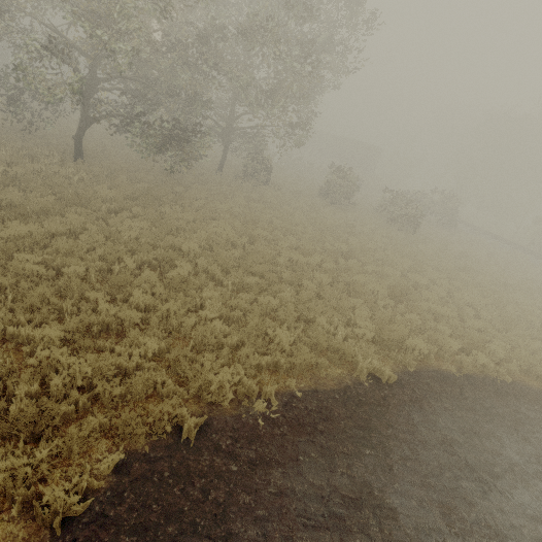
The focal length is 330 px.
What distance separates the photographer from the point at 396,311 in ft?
38.7

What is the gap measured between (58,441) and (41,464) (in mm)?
365

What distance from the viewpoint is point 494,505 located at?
6087mm

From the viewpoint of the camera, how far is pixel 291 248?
46.9ft

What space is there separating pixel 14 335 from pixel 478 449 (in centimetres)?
948

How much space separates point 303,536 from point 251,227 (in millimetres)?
10613

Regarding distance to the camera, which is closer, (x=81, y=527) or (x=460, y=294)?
(x=81, y=527)

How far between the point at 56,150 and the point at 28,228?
9632 mm

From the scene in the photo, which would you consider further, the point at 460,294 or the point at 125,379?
the point at 460,294

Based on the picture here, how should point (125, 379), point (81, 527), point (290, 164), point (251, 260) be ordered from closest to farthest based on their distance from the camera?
point (81, 527) < point (125, 379) < point (251, 260) < point (290, 164)

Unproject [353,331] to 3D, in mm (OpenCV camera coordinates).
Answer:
(2277, 1629, 9182)

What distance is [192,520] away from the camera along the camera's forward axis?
14.9ft

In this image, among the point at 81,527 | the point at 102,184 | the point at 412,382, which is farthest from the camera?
the point at 102,184

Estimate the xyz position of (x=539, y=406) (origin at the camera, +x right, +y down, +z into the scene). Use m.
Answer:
(7.27, 3.64, 9.18)

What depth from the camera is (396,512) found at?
214 inches

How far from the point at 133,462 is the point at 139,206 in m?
10.7

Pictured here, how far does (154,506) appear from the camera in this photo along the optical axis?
454 centimetres

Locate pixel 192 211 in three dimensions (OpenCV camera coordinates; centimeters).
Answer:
(-342, -260, 1416)

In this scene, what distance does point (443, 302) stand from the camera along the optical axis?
43.4 feet

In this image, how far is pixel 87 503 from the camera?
4209 millimetres

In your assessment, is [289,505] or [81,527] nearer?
[81,527]

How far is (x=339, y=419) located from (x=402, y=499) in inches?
61.8

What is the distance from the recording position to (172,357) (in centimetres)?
631
